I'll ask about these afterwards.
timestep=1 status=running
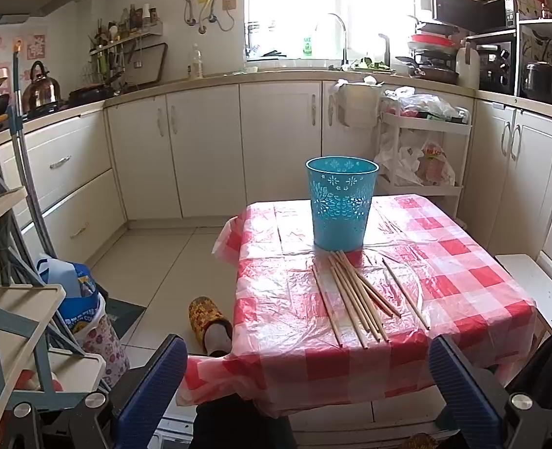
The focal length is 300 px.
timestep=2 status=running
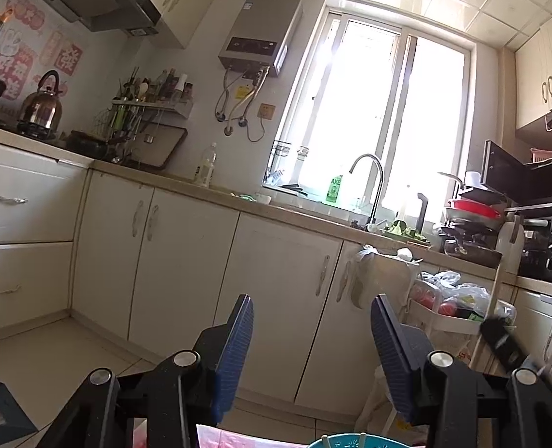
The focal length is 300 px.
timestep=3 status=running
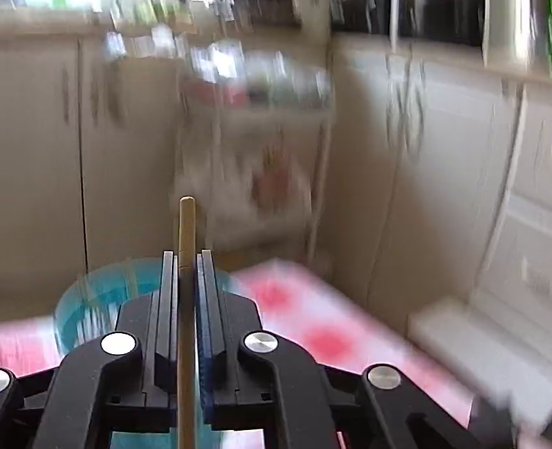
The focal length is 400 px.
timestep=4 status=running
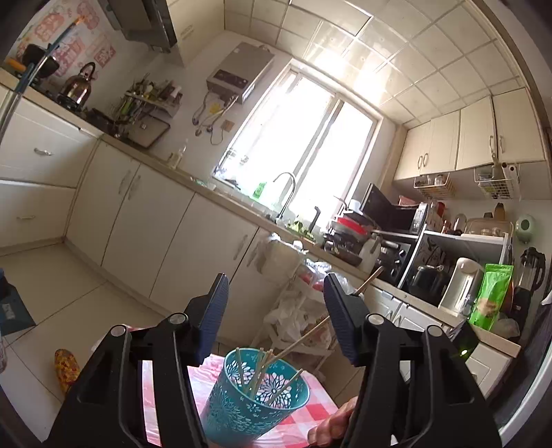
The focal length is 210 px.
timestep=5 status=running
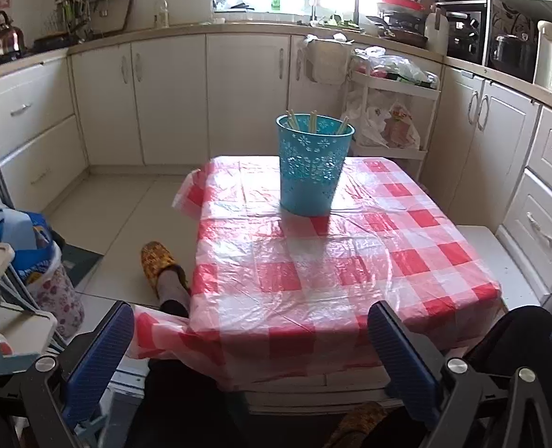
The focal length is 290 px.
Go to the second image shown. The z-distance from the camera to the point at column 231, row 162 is 1636 millimetres.
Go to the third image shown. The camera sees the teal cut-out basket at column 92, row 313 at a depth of 260 millimetres.
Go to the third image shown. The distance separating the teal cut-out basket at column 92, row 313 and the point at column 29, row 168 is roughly 847 millimetres.
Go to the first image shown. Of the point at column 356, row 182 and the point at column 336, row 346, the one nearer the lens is the point at column 336, row 346.
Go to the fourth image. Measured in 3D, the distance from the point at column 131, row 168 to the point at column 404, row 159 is 2174 millimetres.
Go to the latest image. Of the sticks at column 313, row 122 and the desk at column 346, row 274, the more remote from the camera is the sticks.
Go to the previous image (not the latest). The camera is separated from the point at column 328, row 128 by 1827 millimetres.
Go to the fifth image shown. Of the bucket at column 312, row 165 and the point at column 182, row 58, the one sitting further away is the point at column 182, row 58.
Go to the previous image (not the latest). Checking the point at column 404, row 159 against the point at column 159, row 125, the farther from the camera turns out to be the point at column 404, row 159.
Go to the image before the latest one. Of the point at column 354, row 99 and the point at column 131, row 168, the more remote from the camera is the point at column 354, row 99.
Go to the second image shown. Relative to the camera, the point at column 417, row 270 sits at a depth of 828 millimetres.
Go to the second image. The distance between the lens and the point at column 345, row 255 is 1006 millimetres.
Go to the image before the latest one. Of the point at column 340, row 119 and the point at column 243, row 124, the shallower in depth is the point at column 243, row 124.
